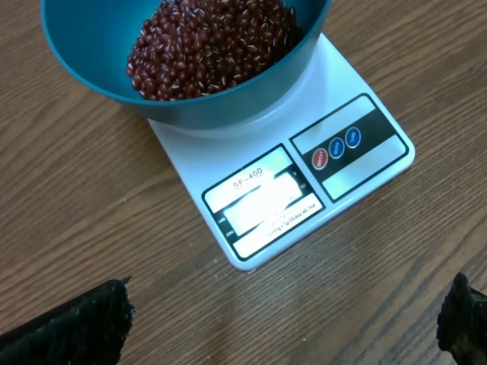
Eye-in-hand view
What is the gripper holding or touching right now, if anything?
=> Nothing
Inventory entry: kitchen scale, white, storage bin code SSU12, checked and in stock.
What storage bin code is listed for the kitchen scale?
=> SSU12
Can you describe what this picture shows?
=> A teal bowl of small dark red-brown beans sits on a white digital kitchen scale on a wooden surface, with dark gripper tips at the lower edges.
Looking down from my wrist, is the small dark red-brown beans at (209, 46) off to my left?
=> yes
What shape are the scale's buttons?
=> Round
